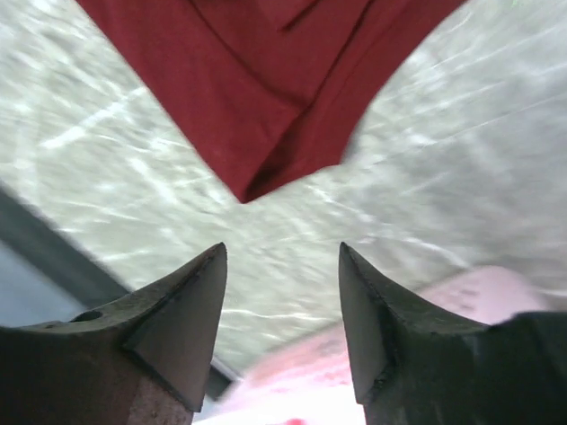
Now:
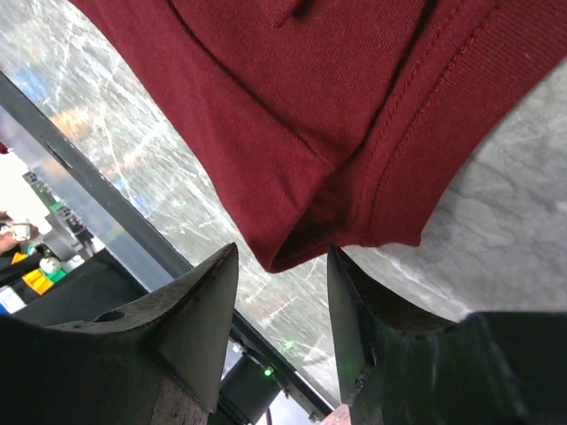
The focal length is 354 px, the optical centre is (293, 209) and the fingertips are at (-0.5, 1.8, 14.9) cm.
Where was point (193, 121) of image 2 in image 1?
[183, 91]
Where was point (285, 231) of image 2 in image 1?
[259, 161]
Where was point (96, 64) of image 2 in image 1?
[54, 48]
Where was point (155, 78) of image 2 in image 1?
[151, 59]
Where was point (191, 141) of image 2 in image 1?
[174, 108]
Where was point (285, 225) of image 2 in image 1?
[261, 155]
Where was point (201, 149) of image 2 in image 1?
[185, 113]
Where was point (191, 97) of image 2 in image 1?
[188, 73]
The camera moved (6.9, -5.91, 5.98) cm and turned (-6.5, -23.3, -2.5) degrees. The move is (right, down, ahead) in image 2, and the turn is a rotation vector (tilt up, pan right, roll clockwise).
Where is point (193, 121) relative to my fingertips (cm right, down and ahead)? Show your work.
In image 1: (183, 91)
Lens distortion: small
Corrected for the turn = (183, 91) rotated by (6.5, 23.3, 2.5) degrees = (335, 48)
Parallax in x = 335 − 193 = 142 px
Pixels from centre = 335 − 293 = 42 px
Depth = (focal length × move right − pixels from centre × move ahead) / parallax = (354 × 6.9 − 42 × 5.98) / 142 = (2442.6 − 251.16) / 142 = 2191.44 / 142 = 15.4 cm
Right of the camera = (x − centre x) × depth / focal length = (193 − 293) × 15.4 / 354 = -4.4 cm
Down from the camera = (y − centre y) × depth / focal length = (121 − 209) × 15.4 / 354 = -3.8 cm
Offset = (right, down, depth) − fingertips = (-4.4, -3.8, 15.4) − (-0.5, 1.8, 14.9) = (-3.9, -5.6, 0.5) cm
Between the fingers? no
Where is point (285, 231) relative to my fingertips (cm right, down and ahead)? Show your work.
In image 1: (259, 161)
Lens distortion: small
Corrected for the turn = (259, 161) rotated by (6.5, 23.3, 2.5) degrees = (411, 117)
Parallax in x = 411 − 285 = 126 px
Pixels from centre = 411 − 293 = 118 px
Depth = (focal length × move right − pixels from centre × move ahead) / parallax = (354 × 6.9 − 118 × 5.98) / 126 = (2442.6 − 705.64) / 126 = 1736.96 / 126 = 13.8 cm
Right of the camera = (x − centre x) × depth / focal length = (285 − 293) × 13.8 / 354 = -0.3 cm
Down from the camera = (y − centre y) × depth / focal length = (231 − 209) × 13.8 / 354 = 0.9 cm
Offset = (right, down, depth) − fingertips = (-0.3, 0.9, 13.8) − (-0.5, 1.8, 14.9) = (0.2, -0.9, -1.1) cm
Between the fingers? maybe
